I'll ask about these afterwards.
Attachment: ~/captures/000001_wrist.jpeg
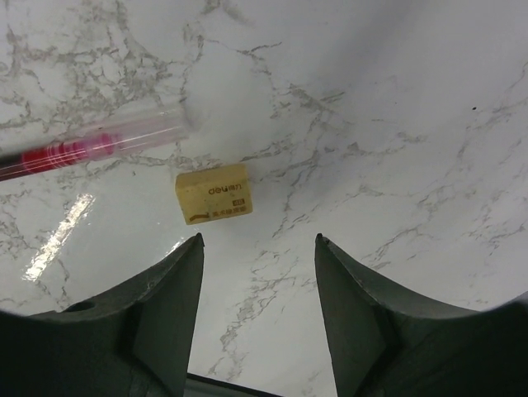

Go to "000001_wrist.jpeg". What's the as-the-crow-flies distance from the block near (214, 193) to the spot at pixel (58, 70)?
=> 7.4 cm.
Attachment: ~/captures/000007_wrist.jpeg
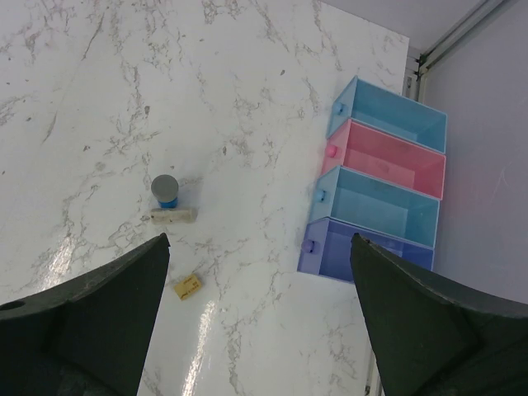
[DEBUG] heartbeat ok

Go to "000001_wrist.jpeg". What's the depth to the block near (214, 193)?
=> 14.4 cm.
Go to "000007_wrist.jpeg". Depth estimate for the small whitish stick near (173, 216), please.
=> 43.7 cm.
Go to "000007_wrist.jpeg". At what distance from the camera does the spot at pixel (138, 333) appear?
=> 11.4 cm.
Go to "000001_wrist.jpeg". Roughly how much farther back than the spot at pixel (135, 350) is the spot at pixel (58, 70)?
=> 4.6 cm.
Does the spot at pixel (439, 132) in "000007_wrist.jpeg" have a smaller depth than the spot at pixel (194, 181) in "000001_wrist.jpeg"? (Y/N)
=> N.
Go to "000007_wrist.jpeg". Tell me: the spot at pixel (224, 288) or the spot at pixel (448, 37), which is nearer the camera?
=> The spot at pixel (224, 288).
